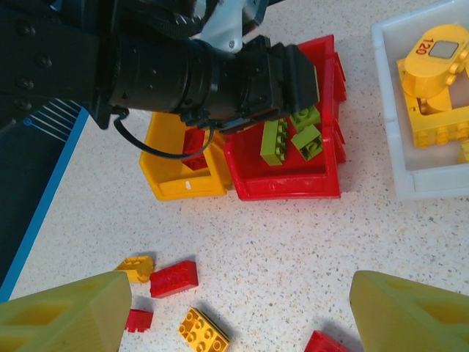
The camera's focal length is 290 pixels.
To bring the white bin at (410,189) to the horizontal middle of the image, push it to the left.
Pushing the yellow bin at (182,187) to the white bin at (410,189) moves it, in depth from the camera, closer
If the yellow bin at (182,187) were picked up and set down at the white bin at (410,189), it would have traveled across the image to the right.
